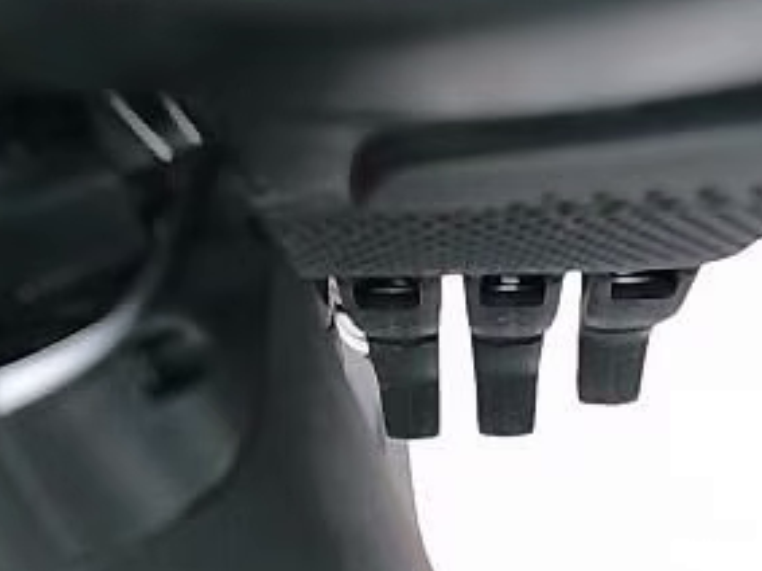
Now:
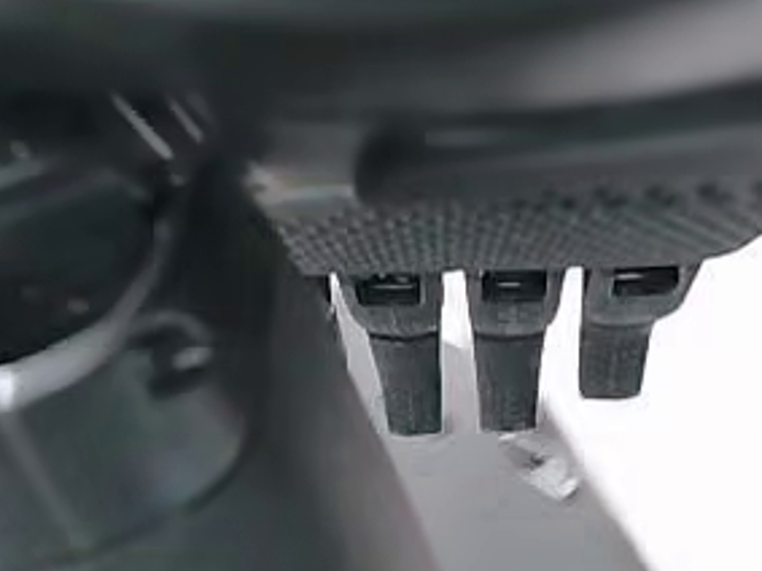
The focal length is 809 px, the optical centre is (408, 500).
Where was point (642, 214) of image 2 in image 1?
on the gripper
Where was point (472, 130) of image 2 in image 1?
on the gripper
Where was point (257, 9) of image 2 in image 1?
on the gripper
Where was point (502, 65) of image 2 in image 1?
on the gripper
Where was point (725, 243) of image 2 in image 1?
on the gripper
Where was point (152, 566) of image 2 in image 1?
on the gripper
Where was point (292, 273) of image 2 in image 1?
on the gripper
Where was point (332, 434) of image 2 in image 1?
on the gripper
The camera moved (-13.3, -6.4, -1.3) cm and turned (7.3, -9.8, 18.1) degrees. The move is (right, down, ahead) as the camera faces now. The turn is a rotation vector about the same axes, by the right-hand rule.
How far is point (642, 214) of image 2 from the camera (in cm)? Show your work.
Same point in image 1: it moves with the camera, so can't triangulate
Estimated depth ≈ 7.4 cm
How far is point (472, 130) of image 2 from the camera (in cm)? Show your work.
Same point in image 1: it moves with the camera, so can't triangulate
Estimated depth ≈ 5.4 cm
